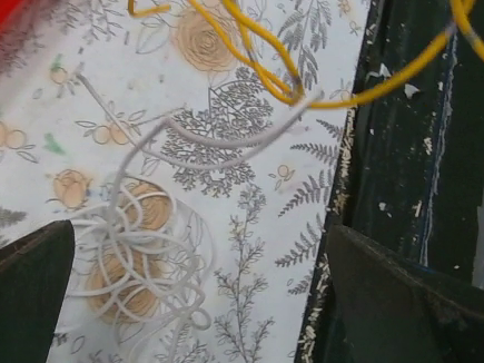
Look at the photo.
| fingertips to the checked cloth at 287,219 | No checked cloth in view |
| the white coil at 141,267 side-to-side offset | Left by 3.2 centimeters |
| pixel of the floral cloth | 303,12 |
